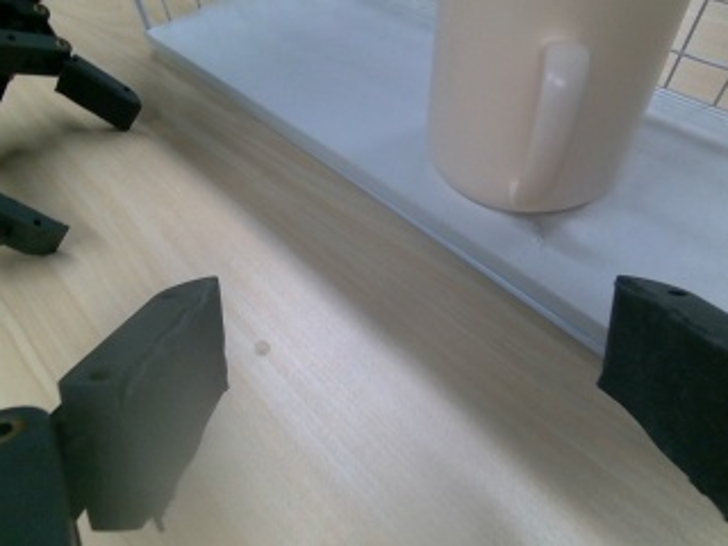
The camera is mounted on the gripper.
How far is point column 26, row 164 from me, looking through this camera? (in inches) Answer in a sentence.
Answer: The estimated depth of point column 26, row 164 from the camera is 10.6 in.
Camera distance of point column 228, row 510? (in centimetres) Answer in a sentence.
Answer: The camera sees point column 228, row 510 at a depth of 15.1 cm.
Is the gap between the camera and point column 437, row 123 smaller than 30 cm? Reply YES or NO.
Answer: YES.
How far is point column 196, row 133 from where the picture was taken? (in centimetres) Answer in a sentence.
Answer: The range from the camera to point column 196, row 133 is 27.9 cm.
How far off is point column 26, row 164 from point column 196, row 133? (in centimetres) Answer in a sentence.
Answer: The real-world distance between point column 196, row 133 and point column 26, row 164 is approximately 9.2 cm.
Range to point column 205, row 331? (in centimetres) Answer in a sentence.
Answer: In this image, the depth of point column 205, row 331 is roughly 9.0 cm.
